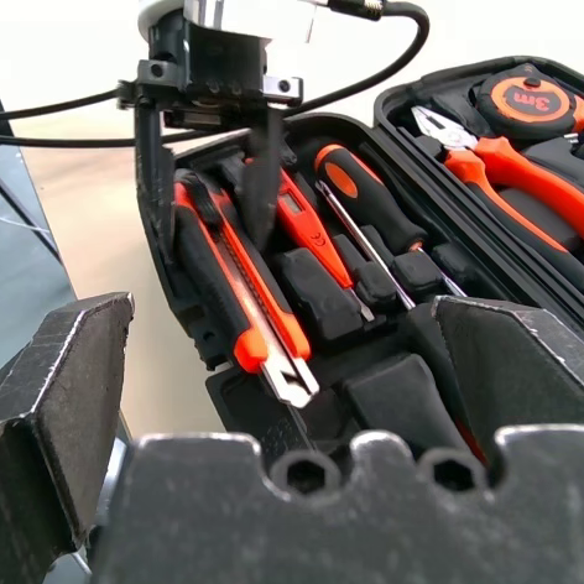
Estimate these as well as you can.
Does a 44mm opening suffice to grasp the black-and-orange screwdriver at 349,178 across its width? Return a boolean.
true
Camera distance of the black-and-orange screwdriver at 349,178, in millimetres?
261mm
